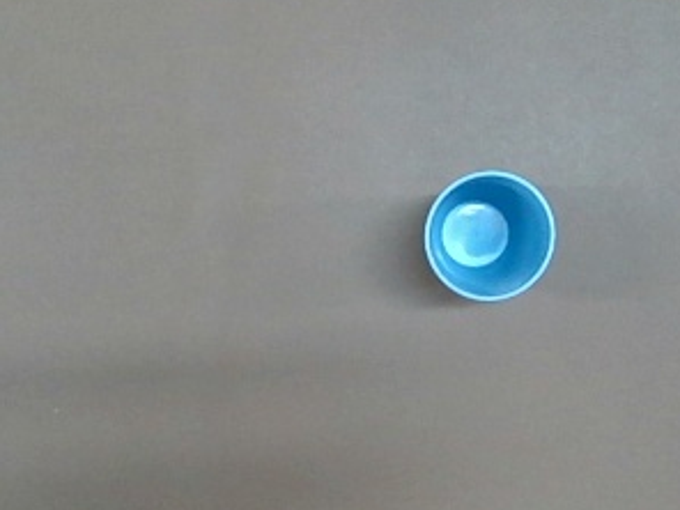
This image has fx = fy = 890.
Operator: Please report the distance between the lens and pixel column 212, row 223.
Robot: It's about 65.7 centimetres away.
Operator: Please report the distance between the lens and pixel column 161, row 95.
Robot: It's about 65.6 centimetres away.
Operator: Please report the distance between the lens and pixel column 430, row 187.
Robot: It's about 64.5 centimetres away.
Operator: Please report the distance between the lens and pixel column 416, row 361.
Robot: It's about 65.0 centimetres away.
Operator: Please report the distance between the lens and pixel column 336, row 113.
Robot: It's about 64.8 centimetres away.
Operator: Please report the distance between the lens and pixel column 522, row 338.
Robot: It's about 64.3 centimetres away.
